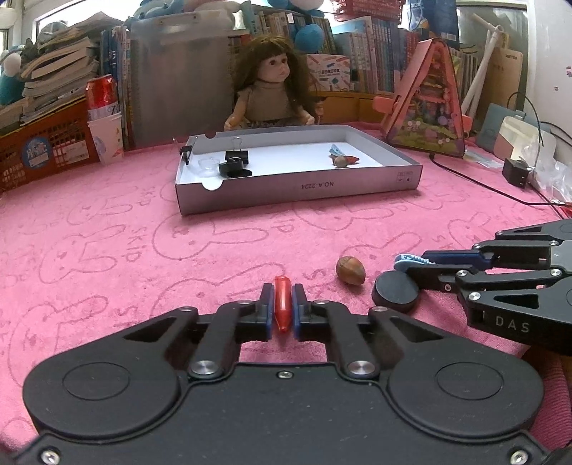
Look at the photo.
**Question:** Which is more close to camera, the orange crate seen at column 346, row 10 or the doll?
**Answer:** the doll

